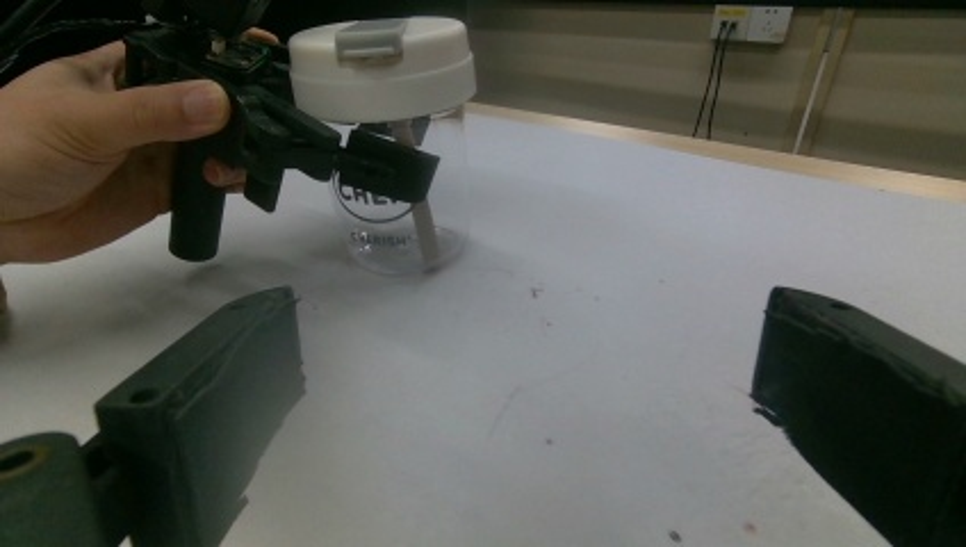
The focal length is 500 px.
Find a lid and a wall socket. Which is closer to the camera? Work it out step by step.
Lid: at (381, 71), depth ~ 19.1 cm
Wall socket: at (752, 28), depth ~ 123.7 cm
Compare the depths: 19.1 < 123.7
Closer: lid
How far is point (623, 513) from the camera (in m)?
0.148
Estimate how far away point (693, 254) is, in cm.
26.4
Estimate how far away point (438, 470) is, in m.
0.163
